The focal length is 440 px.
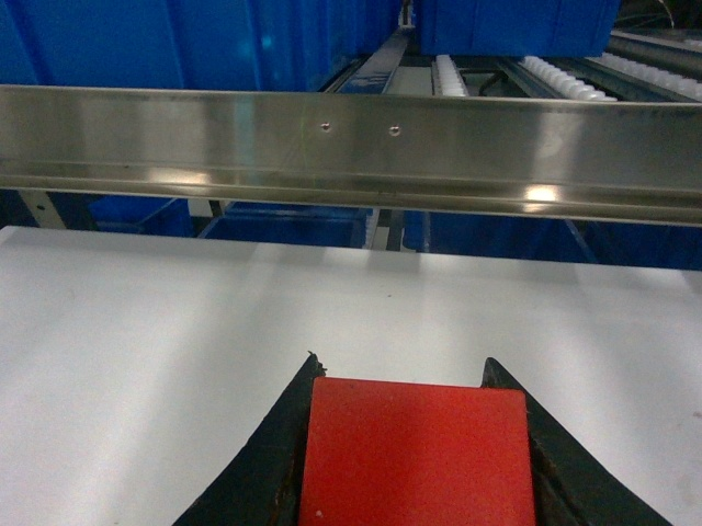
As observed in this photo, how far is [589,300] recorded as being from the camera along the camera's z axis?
429mm

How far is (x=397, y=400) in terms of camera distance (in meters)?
0.07

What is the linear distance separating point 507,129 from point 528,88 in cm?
32.6

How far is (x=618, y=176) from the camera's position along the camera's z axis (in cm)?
36.1

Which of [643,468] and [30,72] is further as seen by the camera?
[30,72]

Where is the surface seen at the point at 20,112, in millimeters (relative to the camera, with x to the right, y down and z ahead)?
(-298, -141, 381)

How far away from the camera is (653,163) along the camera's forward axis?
1.151ft

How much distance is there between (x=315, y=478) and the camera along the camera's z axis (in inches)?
2.66

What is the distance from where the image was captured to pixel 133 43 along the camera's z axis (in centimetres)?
35.4

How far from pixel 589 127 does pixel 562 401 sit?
0.706 ft

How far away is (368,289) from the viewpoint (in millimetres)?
441

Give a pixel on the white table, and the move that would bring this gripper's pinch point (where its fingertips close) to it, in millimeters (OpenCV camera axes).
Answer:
[163,330], offset (-192, 30, 305)

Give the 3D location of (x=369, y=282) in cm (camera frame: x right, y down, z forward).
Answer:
(0.7, 0.9, 44.9)

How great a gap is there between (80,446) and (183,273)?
19.1 cm

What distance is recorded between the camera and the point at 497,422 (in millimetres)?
73

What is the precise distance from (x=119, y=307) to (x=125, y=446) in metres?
0.16

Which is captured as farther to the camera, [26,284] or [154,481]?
[26,284]

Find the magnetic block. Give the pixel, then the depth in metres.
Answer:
[417, 455], 0.068 metres
